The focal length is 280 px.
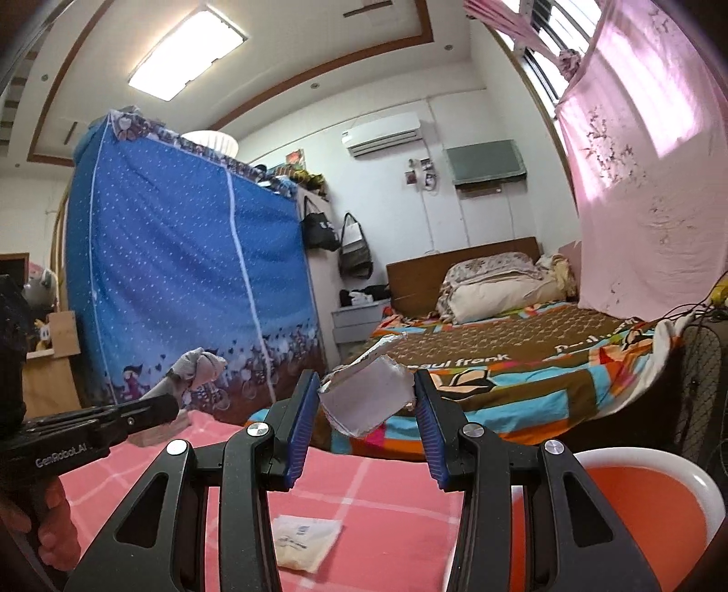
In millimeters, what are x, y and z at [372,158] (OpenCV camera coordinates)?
(113, -1471, 2569)

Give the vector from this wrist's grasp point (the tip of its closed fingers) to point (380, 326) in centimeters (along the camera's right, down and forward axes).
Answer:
(14.1, 13.0, 192.8)

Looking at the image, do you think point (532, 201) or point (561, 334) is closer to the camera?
point (561, 334)

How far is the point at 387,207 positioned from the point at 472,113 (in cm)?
138.9

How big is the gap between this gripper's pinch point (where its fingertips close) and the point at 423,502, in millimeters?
190

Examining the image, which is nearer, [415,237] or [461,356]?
[461,356]

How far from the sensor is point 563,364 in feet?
2.02

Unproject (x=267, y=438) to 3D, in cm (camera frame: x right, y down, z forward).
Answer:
(-2.8, 4.0, 7.4)

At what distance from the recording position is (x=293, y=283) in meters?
1.74

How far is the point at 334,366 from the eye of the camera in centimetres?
217.5

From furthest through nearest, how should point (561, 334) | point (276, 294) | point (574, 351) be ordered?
point (276, 294) → point (561, 334) → point (574, 351)

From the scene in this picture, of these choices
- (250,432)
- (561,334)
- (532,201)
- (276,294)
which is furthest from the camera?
(532,201)

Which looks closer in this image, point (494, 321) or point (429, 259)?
point (494, 321)

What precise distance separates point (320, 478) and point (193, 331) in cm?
91.7

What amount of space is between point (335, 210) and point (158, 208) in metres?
2.04

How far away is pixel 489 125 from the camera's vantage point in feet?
7.08

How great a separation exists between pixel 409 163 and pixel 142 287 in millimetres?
2469

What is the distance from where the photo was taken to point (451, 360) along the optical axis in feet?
3.37

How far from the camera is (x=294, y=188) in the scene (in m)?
1.96

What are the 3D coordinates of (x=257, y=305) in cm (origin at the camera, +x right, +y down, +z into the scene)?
(-52.0, 0.6, 133.8)

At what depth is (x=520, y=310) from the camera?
5.451 feet

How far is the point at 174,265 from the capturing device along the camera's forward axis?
35.62 inches

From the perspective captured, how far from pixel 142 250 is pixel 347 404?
3.462 feet

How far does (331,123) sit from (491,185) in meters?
1.86

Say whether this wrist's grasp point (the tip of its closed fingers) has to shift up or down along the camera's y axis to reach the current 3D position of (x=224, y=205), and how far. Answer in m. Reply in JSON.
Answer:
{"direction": "up", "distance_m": 0.535}

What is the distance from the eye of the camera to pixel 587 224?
3.764 ft

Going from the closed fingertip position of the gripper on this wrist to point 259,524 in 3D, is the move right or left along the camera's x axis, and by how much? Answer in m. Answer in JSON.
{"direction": "left", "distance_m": 0.024}
